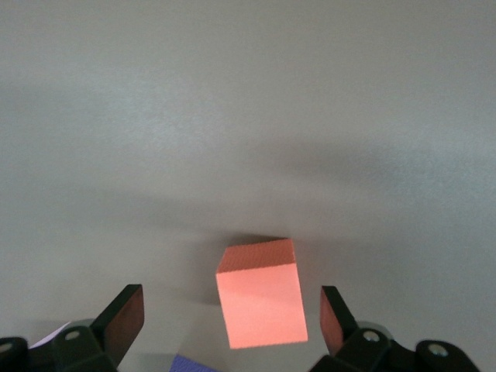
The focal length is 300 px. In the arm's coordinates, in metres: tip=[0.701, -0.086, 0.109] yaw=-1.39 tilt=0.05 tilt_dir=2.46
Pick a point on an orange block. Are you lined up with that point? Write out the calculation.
Orange block: pixel (260, 294)
Going straight down, the gripper lands at: (240, 258)
Offset right in the image ≈ 0.014 m
Offset up in the image ≈ -0.022 m
Image right, in the arm's axes = (cos(yaw), sin(yaw)) = (cos(-1.39), sin(-1.39)) = (0.180, -0.984)
Image up, in the arm's axes = (-sin(yaw), cos(yaw)) = (0.984, 0.180)
Move = offset right × image right + offset up × image up = 0.014 × (0.180, -0.984) + (-0.022) × (0.984, 0.180) = (-0.019, -0.018) m
New position = tip + move = (0.701, -0.086) + (-0.019, -0.018) = (0.682, -0.104) m
Distance to move = √((-0.019)² + (-0.018)²) = 0.026 m
Lined up (within 0.02 m)? 0.026 ≥ 0.02, so no
